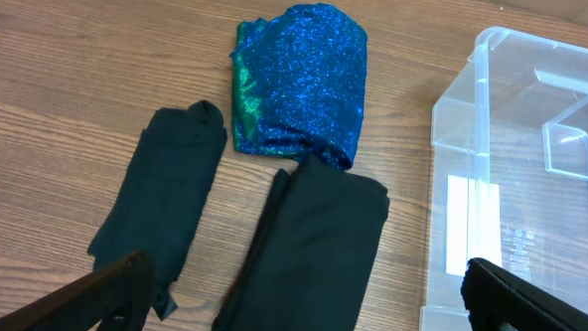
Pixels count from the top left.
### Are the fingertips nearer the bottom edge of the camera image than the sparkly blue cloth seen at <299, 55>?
Yes.

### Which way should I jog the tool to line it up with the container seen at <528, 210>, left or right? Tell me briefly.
It's right for the container.

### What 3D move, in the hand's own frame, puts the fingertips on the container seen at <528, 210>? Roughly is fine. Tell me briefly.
Move 30 cm right, 18 cm down and 28 cm forward.

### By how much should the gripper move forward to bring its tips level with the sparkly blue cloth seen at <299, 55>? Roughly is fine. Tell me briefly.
About 32 cm along the axis.

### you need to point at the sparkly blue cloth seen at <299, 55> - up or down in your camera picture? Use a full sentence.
Shift up, then it points at the sparkly blue cloth seen at <299, 55>.

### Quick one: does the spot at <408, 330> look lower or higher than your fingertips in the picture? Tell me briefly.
The spot at <408, 330> is lower in the picture.

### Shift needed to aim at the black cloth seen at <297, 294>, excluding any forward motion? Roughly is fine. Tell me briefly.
1 cm left and 19 cm down.

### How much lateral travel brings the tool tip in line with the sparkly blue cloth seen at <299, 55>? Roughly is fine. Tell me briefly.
That's 1 cm left.

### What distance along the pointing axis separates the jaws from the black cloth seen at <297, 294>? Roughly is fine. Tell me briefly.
15 cm more.

